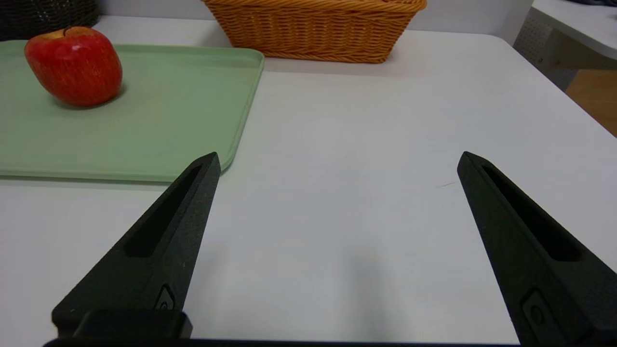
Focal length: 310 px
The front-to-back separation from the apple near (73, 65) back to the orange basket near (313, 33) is 11.8 centimetres.
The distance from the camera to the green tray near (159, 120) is 32.5 centimetres.
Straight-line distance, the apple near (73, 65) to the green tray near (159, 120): 9.1 centimetres.
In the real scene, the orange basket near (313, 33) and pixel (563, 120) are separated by 32.1 centimetres, point to point.
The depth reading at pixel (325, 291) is 19.6 centimetres.
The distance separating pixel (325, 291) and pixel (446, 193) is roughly 13.8 centimetres.
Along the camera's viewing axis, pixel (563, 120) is 35.7 centimetres out.
